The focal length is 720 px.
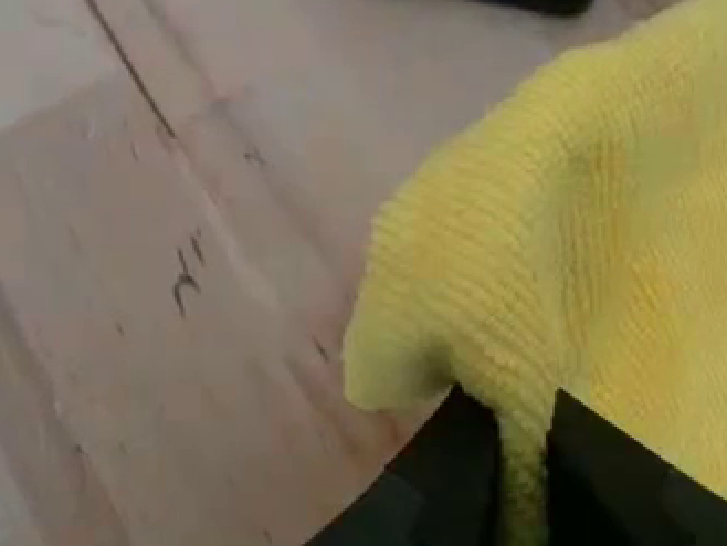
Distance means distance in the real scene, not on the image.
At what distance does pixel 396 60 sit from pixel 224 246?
0.193ft

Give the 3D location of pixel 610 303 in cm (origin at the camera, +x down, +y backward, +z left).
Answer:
(0.6, -13.7, -4.9)

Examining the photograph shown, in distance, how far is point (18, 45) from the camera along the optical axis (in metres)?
0.175

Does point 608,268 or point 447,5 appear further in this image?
point 447,5

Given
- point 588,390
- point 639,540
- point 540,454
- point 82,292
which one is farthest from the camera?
point 82,292

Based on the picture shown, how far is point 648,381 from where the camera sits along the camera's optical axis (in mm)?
139

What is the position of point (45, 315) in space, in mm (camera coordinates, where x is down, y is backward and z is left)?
(9, -160, 67)

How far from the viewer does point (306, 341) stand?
6.14 inches

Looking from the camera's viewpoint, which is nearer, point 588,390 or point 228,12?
point 588,390

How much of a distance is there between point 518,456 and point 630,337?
0.205 feet

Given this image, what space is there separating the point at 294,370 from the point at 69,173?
6.7cm

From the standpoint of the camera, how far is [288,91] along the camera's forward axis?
0.169 metres

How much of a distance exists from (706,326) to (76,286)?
135 mm

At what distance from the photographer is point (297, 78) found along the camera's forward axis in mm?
170

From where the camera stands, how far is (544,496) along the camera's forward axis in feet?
0.277

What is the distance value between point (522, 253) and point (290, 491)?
3.12 inches

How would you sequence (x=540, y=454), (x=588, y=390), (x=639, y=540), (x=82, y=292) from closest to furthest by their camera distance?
(x=639, y=540) → (x=540, y=454) → (x=588, y=390) → (x=82, y=292)

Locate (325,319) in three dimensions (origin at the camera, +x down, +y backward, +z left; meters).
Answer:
(0.010, -0.157, 0.008)

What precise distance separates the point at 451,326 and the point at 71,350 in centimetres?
9.8

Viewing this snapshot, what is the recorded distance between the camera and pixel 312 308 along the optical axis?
0.158 m

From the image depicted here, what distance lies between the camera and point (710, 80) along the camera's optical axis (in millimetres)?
136

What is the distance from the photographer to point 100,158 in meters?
0.168

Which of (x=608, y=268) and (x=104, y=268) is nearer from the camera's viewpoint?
(x=608, y=268)
